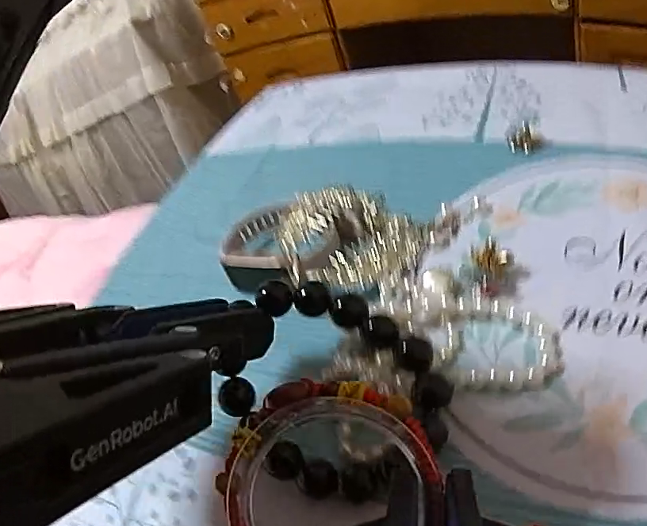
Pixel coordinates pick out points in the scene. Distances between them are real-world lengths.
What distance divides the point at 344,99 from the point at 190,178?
0.471 ft

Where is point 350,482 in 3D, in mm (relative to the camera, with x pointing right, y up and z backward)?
(7, -73, -150)

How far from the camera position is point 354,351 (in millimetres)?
194

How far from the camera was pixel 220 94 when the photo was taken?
4.203 feet

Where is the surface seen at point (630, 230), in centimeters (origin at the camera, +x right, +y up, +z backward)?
(14.6, 2.1, -20.1)

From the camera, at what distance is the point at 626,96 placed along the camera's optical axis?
290 mm

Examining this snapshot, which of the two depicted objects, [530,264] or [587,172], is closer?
[530,264]

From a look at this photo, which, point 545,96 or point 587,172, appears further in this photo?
point 545,96

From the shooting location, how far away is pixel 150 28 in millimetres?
1097

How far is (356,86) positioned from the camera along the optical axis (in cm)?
41.8

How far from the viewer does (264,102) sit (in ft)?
1.523

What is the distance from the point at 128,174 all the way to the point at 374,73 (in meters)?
1.236

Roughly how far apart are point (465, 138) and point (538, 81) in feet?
0.331

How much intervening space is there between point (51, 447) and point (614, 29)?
96.2 cm

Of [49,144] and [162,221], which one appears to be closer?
[162,221]

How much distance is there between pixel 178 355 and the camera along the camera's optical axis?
0.355ft

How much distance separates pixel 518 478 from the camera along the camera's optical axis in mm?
141
